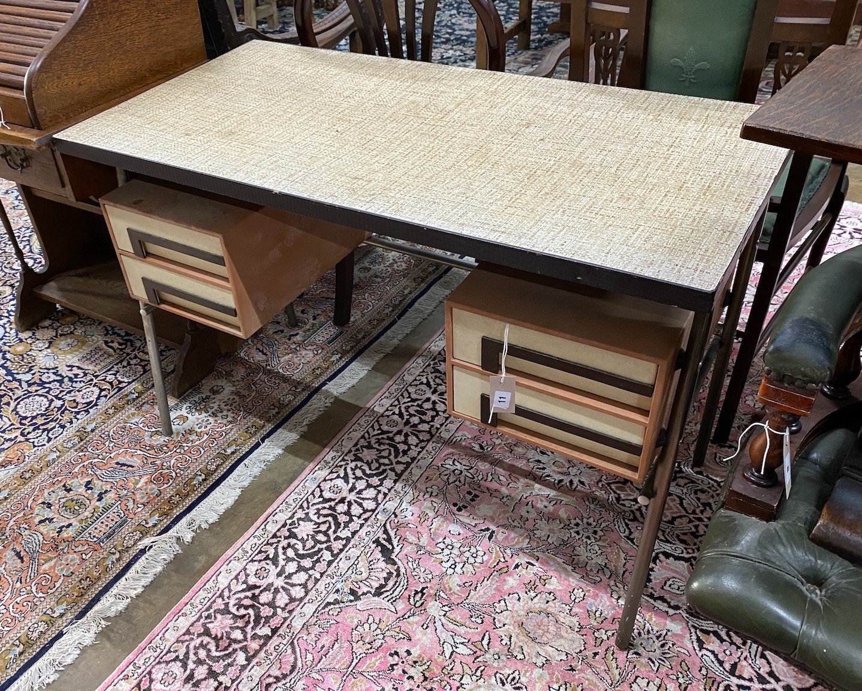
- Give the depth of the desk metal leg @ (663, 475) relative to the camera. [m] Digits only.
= 1.80
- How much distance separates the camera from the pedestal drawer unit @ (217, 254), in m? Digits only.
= 2.02
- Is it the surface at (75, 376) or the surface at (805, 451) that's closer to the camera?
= surface at (805, 451)
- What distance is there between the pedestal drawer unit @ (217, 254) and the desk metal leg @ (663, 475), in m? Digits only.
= 0.93
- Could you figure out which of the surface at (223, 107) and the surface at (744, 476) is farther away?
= surface at (223, 107)
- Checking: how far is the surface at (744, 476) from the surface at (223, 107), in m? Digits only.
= 1.24
